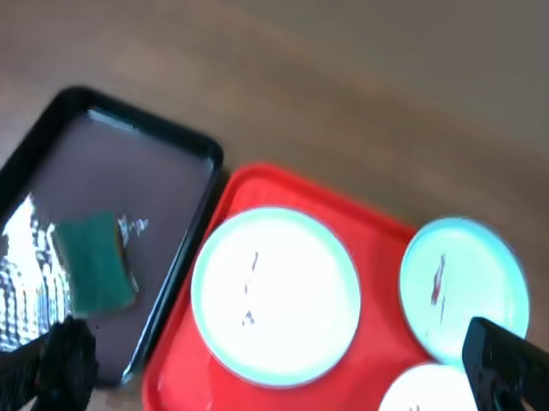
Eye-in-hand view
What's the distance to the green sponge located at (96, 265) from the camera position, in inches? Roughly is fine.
14
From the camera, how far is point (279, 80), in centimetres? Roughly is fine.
54
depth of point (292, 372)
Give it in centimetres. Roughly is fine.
38
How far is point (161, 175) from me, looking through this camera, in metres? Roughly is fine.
0.43
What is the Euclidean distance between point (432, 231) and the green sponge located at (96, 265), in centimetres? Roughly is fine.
39
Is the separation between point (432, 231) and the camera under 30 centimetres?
Nope.
